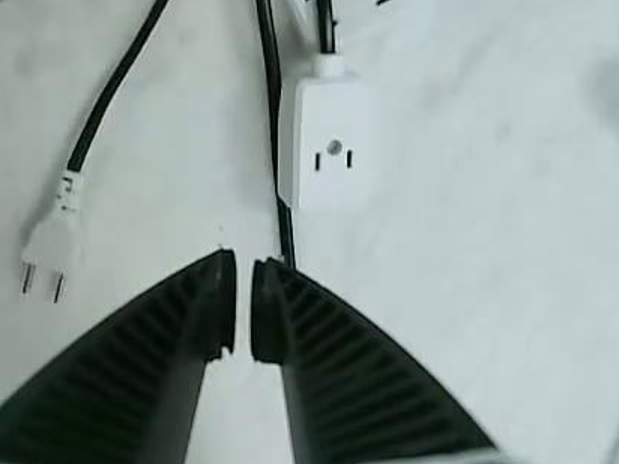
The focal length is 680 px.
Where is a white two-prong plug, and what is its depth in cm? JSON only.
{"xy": [54, 247], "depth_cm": 26.6}
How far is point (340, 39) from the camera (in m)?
0.240
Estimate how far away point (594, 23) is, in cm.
25.8
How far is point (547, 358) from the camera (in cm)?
27.7
